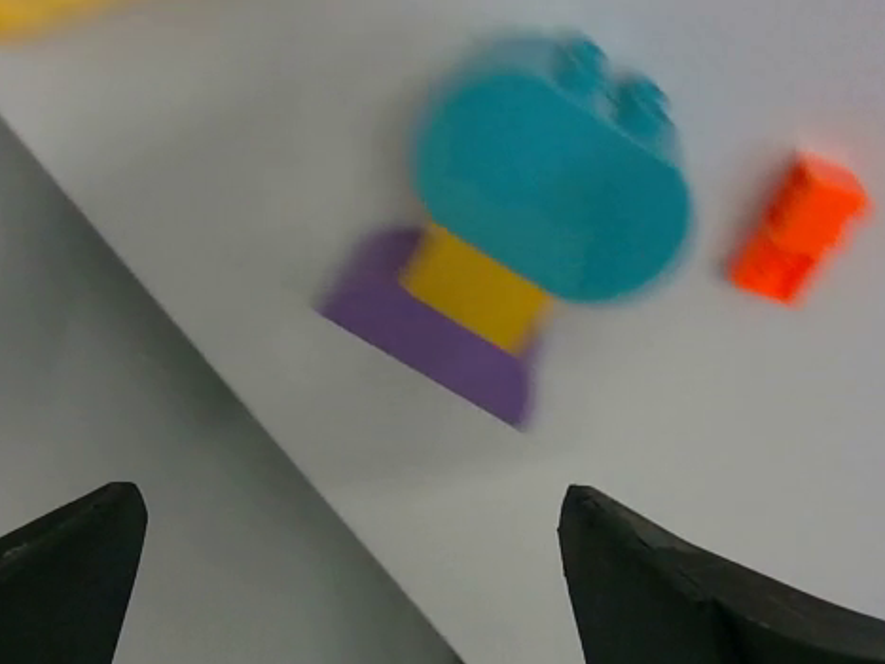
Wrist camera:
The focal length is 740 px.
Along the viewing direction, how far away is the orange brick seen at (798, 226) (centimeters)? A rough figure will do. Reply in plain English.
The orange brick seen at (798, 226) appears at a camera distance of 16cm.
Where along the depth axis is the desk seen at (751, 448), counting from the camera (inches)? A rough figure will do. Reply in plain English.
The desk seen at (751, 448) is at a depth of 9in.
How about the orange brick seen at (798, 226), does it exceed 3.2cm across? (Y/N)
N
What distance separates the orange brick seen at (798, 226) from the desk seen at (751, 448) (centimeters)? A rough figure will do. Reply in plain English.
The real-world distance between the orange brick seen at (798, 226) and the desk seen at (751, 448) is approximately 8cm.
